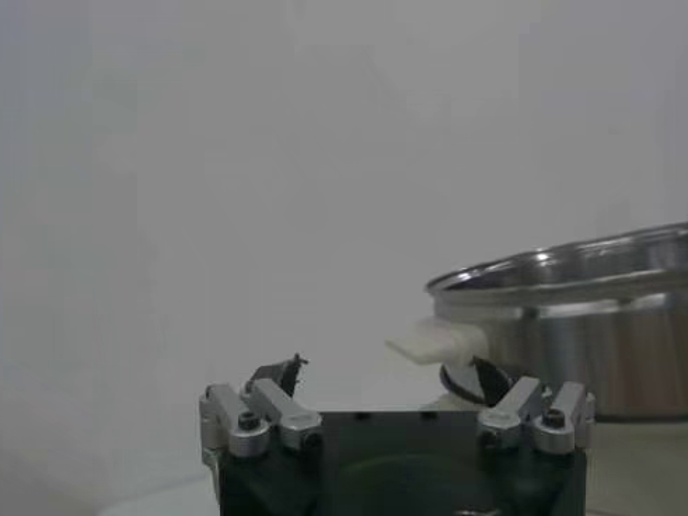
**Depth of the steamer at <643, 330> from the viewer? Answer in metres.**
0.204 metres

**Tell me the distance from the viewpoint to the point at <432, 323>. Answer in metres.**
0.310 metres

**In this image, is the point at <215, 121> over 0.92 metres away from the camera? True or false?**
False

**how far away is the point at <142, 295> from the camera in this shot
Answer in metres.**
0.616 metres

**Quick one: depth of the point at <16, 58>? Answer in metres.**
0.576 metres

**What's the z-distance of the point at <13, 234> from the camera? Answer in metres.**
0.586 metres

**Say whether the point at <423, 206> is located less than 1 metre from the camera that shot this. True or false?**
True

